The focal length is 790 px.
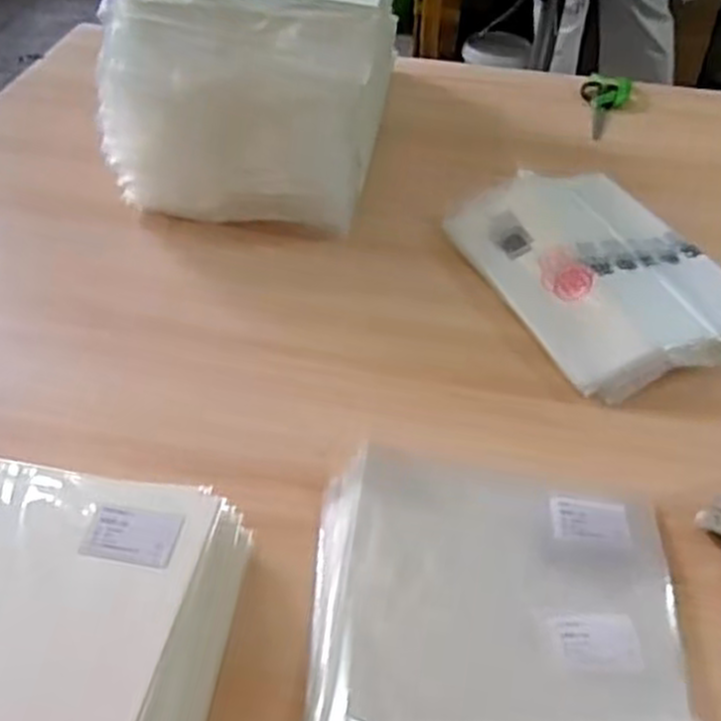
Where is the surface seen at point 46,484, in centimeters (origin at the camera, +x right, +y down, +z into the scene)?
(-21.6, 8.5, 54.8)

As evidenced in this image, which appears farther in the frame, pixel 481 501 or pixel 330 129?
pixel 330 129

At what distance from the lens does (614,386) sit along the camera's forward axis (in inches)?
29.01

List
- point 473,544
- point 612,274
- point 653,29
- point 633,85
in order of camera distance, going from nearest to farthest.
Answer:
point 473,544, point 612,274, point 633,85, point 653,29

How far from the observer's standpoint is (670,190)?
1024mm

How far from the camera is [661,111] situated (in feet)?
3.748

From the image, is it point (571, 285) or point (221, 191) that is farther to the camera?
point (221, 191)

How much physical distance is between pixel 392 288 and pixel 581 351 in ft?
0.708

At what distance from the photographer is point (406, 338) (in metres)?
0.822

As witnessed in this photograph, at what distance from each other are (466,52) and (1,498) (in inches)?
98.21

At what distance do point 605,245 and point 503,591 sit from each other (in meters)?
0.428

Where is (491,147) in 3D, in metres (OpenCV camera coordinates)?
(0.188, -0.307, 1.121)

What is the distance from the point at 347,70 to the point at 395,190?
27.5 cm

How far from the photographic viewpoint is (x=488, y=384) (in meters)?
0.775

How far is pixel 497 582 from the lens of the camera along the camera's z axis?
0.587 m

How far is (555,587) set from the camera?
58.5 centimetres

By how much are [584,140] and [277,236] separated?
19.29 inches

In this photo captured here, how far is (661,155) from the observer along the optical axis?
1.088 metres

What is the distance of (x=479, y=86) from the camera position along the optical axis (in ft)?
3.825

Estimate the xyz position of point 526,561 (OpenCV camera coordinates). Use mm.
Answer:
(124, 149, 597)

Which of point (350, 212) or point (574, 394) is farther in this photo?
point (350, 212)

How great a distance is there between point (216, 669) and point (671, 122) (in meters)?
0.968

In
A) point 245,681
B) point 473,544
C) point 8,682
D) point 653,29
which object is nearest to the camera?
point 8,682
